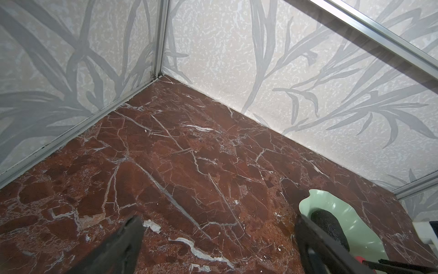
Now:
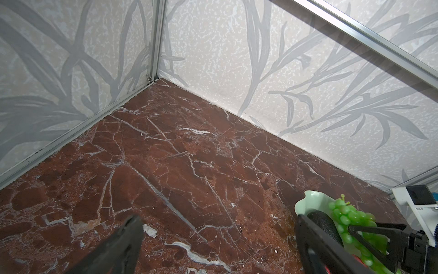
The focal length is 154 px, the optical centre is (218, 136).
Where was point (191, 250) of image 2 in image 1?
[195, 246]
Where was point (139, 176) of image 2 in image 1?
[143, 172]
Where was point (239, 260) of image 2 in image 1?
[242, 257]
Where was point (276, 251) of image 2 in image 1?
[279, 249]
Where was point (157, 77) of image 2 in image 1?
[160, 73]
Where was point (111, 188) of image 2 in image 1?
[116, 183]
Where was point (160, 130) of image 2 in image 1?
[164, 126]
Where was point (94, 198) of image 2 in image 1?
[99, 193]
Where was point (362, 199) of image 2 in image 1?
[368, 199]
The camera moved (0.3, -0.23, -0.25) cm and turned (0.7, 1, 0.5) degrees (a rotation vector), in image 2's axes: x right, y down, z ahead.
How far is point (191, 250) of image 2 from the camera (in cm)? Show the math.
Same point in image 1: (195, 246)
Lens distortion: small, but non-square pixels can throw off triangulation
Estimated depth ≈ 27.2 cm
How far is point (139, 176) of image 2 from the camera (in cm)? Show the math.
Same point in image 1: (143, 172)
Lens distortion: small
With the camera's turn undone = (143, 172) rotated by (-0.7, -1, -0.5) degrees = (140, 175)
Disparity in x = 140 - 139 = 1 px, too small to triangulate
Estimated depth ≈ 32.2 cm
